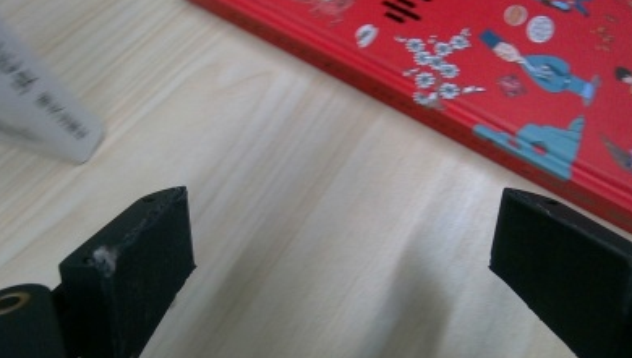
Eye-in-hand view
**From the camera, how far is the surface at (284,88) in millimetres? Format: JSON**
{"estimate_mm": 145}

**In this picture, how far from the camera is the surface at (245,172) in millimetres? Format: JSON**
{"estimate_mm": 129}

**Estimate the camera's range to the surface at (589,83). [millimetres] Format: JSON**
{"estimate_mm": 143}

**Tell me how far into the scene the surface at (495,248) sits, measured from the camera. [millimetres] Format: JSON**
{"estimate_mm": 93}

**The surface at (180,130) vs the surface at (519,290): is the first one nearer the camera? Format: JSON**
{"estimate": false}

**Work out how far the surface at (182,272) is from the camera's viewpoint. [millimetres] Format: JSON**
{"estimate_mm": 79}

